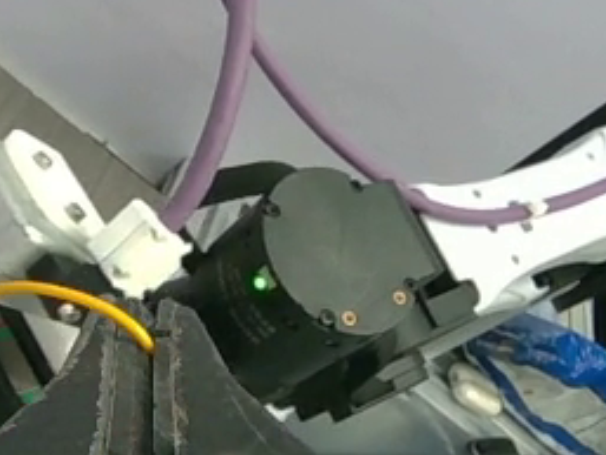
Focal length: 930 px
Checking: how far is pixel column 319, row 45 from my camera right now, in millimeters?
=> 742 millimeters
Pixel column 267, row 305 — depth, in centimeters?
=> 27 centimeters
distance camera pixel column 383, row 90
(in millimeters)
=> 758 millimeters
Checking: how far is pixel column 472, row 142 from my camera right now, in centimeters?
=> 78 centimeters
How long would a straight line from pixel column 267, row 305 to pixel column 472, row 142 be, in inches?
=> 21 inches
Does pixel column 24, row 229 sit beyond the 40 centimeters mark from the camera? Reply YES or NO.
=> NO
